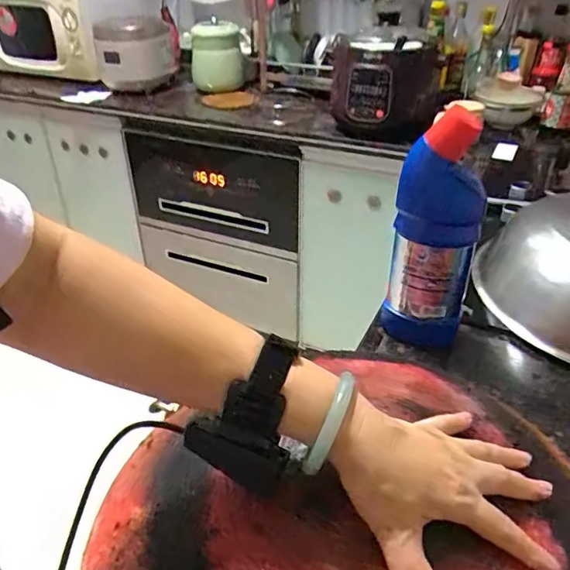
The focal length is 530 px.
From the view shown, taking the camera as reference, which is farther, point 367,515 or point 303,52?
point 303,52

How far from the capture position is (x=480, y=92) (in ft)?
4.54

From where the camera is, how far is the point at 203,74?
161.8 cm

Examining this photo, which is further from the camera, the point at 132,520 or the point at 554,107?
the point at 554,107

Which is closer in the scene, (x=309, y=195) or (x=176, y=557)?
(x=176, y=557)

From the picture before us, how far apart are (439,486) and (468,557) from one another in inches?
1.95

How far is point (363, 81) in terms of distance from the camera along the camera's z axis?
1.26m

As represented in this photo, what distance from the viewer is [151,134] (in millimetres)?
1638

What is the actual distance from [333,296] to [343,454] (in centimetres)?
131.3

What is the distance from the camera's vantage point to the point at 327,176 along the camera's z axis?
140.9 centimetres

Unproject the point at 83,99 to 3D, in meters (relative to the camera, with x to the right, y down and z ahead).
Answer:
(-0.658, -0.605, 1.733)

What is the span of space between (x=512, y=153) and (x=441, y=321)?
822 mm

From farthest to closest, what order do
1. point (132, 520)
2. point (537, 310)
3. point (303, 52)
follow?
point (303, 52), point (537, 310), point (132, 520)

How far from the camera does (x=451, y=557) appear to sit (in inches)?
12.94

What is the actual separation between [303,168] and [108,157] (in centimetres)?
68.1

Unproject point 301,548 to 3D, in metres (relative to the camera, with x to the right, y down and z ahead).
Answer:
(0.011, 0.168, 0.338)

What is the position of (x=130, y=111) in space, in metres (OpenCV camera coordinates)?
(-0.482, -0.542, 1.656)

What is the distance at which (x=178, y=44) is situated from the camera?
1.85 metres

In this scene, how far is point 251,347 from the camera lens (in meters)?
0.34

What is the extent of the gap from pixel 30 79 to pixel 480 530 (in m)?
2.02

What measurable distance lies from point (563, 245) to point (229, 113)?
3.849 ft

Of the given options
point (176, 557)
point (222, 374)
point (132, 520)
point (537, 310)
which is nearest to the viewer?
point (222, 374)

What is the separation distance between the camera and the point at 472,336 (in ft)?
2.30
